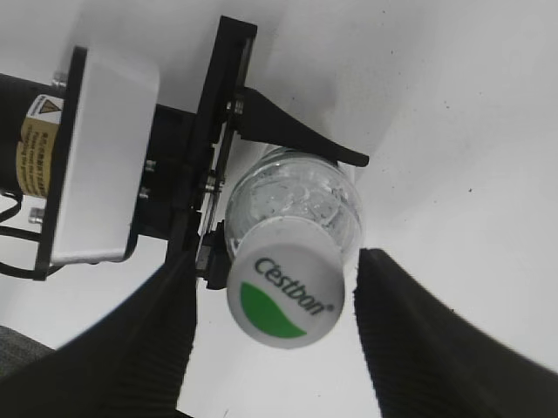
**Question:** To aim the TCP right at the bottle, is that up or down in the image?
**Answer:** up

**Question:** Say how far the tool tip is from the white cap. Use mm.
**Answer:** 3

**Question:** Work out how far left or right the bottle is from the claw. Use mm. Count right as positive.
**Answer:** 5

